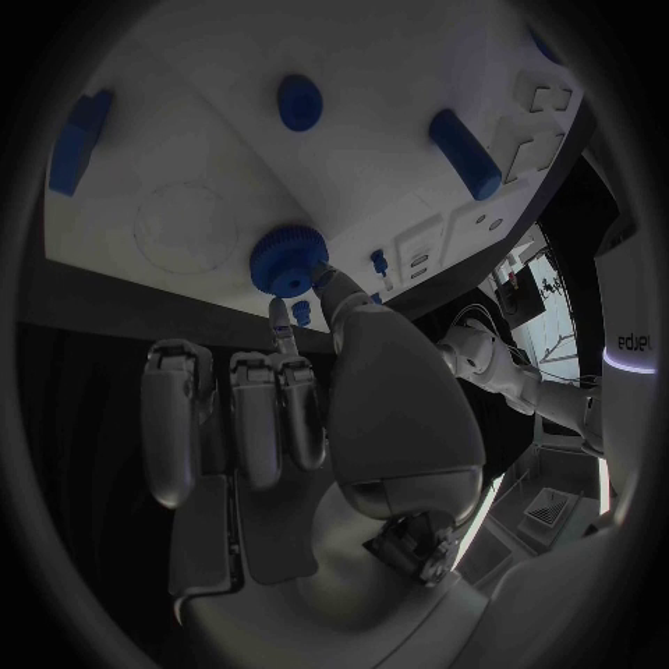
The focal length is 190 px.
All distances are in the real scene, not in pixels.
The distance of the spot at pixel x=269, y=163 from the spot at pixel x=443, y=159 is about 0.093 m.
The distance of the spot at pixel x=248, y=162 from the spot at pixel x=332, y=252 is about 0.096 m.
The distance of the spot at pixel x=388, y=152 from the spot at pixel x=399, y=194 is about 0.030 m.
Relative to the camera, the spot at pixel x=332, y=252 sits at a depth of 0.155 m.
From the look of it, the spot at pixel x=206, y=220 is 0.083 m from the camera.
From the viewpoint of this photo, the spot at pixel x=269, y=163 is 0.060 m away.
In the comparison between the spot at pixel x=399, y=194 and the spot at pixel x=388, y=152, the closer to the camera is the spot at pixel x=388, y=152.
